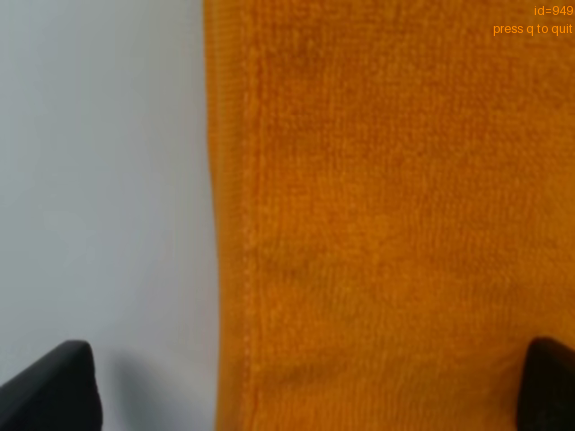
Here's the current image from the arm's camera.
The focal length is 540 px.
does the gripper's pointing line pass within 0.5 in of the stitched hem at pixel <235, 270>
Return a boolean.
False
